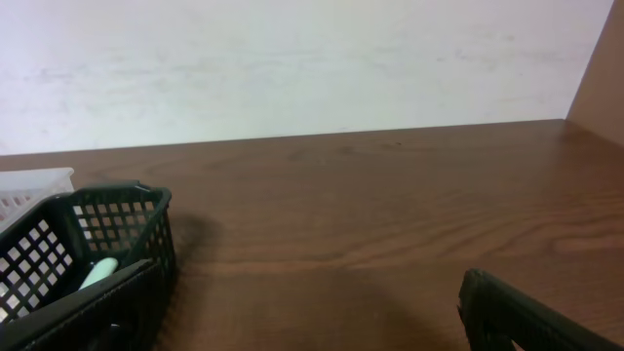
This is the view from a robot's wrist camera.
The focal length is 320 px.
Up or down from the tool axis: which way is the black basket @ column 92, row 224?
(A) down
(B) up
(A) down
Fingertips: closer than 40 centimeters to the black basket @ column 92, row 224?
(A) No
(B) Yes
(B) Yes
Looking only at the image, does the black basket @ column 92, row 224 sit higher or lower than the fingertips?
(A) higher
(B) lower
(A) higher
